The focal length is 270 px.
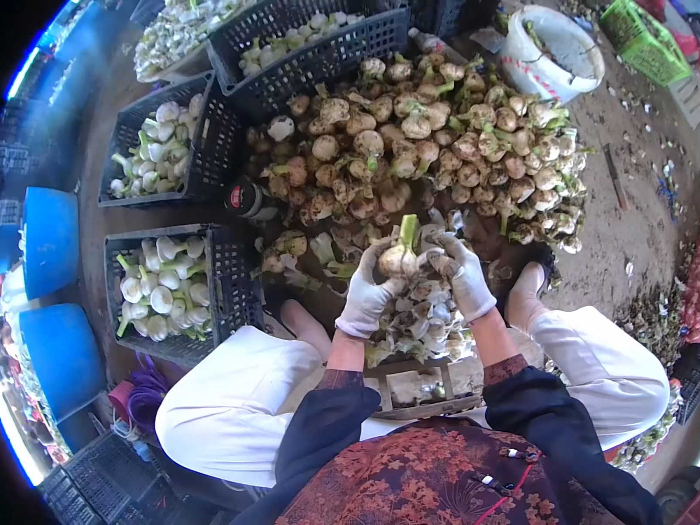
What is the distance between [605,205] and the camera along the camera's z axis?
539 mm

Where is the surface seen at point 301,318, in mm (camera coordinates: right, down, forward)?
(-112, 125, 602)

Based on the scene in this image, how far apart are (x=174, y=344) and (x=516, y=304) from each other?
854 millimetres

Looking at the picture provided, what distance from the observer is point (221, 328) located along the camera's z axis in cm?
49.7

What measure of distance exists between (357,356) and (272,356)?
0.195m

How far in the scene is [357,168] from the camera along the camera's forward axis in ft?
1.677

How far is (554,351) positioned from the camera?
0.384m

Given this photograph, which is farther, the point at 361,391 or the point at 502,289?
the point at 502,289

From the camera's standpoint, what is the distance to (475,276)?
13.76 inches

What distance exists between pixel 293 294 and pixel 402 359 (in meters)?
0.322

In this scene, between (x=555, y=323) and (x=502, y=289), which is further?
(x=502, y=289)

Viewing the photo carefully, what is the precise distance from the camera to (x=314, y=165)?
1.858ft

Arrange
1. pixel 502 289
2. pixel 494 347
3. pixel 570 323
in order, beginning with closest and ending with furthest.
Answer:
pixel 494 347 → pixel 570 323 → pixel 502 289

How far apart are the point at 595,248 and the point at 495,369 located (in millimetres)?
595

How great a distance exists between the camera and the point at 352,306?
1.279 feet

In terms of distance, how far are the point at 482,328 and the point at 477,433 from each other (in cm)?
15.7

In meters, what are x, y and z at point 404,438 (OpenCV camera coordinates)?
(0.057, 0.205, 0.262)

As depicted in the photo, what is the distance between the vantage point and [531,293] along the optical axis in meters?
0.517

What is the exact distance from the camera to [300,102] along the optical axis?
55.5cm

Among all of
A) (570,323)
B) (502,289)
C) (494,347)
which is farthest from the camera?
(502,289)

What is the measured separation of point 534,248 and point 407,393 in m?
0.513

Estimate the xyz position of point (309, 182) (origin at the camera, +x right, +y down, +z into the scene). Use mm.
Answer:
(-94, -179, 588)

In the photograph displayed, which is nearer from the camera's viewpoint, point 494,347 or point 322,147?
point 494,347
